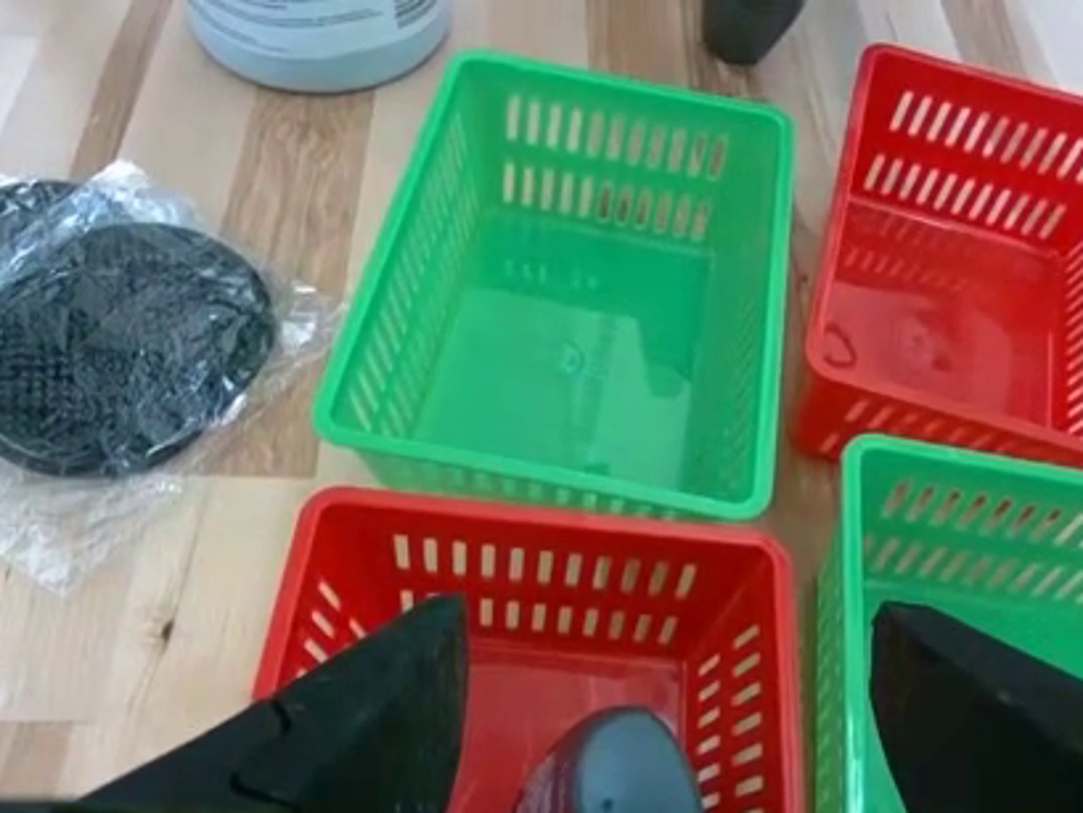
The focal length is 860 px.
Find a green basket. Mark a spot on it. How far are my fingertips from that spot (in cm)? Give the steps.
Where the fingertips would meet: pixel (671, 626), depth ≈ 10.9 cm
Green basket: pixel (554, 366), depth ≈ 29.1 cm
Forward = object depth - fingertip depth = 29.1 - 10.9 = 18.2 cm
Right of the fingertips ≈ -2.2 cm
Down from the fingertips ≈ -5.7 cm
Straight-line distance = √(forward² + right² + down²) = √(18.2² + (-2.2)² + (-5.7)²) = 19.2 cm
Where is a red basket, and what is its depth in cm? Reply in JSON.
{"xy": [631, 610], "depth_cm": 22.6}
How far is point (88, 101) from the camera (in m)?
0.33
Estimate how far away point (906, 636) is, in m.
0.10
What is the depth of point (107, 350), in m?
0.26
